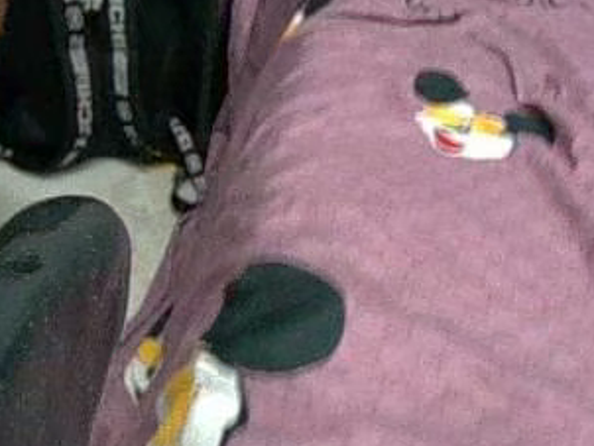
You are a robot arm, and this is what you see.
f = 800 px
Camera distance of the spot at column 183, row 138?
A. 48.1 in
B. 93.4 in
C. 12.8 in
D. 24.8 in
A
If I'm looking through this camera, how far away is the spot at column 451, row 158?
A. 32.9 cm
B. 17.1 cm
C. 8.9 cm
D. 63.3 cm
D
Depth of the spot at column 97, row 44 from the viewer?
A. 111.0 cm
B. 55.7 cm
A
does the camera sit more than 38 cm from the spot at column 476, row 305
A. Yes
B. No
A
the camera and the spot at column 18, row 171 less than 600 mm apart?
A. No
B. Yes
A
